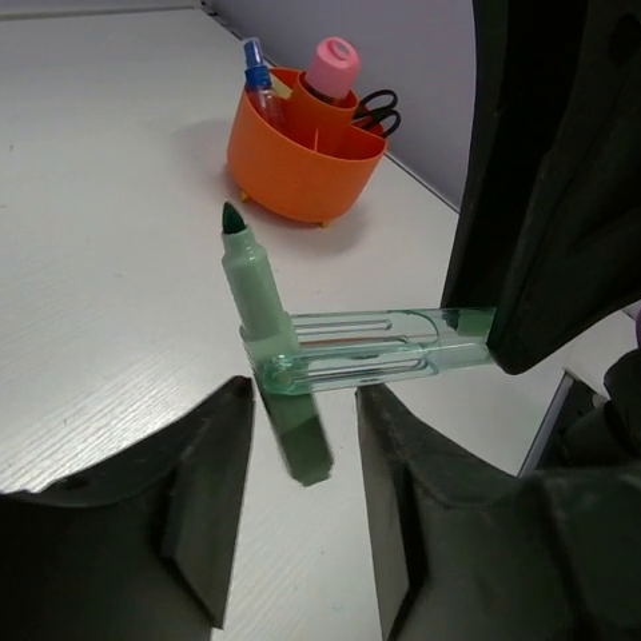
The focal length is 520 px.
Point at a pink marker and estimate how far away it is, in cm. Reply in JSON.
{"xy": [335, 66], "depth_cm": 44.8}
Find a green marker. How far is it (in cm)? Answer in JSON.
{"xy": [267, 330], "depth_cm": 12.3}
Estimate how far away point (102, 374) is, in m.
0.353
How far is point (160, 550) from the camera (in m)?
0.069
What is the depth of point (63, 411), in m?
0.327
